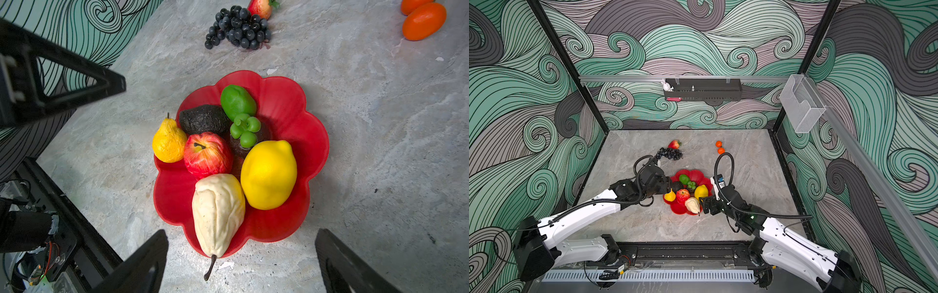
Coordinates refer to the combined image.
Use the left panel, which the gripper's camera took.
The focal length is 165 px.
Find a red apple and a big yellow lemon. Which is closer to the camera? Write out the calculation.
Red apple: at (206, 154), depth ≈ 21.4 cm
Big yellow lemon: at (268, 175), depth ≈ 17.5 cm
Compare the depths: 17.5 < 21.4
Answer: big yellow lemon
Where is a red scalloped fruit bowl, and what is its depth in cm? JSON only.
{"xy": [286, 101], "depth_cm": 24.9}
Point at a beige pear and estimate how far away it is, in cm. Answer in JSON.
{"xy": [218, 210], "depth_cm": 17.6}
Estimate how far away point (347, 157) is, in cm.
22.6
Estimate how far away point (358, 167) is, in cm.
21.7
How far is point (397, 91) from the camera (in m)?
0.240
